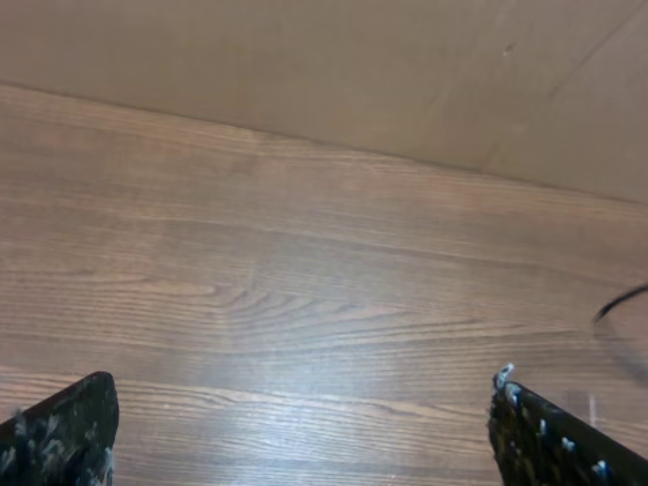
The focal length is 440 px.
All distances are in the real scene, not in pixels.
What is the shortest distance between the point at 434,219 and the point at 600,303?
29.5 centimetres

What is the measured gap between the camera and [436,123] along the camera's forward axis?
64.8 centimetres

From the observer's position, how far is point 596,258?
0.734 metres

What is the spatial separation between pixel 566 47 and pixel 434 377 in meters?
0.434

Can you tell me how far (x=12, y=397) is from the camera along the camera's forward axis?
0.448m

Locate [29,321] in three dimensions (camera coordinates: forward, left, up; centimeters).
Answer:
(48.2, 33.3, -8.9)

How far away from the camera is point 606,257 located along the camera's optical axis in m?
0.741

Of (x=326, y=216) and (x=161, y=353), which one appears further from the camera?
(x=326, y=216)

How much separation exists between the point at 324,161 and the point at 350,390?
0.337 meters

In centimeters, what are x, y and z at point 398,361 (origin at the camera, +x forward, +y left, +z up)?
(57.5, -9.7, -15.4)

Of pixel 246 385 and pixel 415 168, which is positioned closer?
pixel 246 385

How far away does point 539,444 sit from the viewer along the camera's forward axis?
3.08 inches

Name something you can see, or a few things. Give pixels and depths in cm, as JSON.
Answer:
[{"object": "beige wall", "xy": [417, 68], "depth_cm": 55.7}]

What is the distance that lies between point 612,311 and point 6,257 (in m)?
0.854

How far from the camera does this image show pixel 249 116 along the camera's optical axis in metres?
0.643

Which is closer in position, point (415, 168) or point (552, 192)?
point (415, 168)

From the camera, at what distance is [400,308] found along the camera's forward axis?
1.987ft

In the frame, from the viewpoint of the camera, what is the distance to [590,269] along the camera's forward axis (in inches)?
28.38
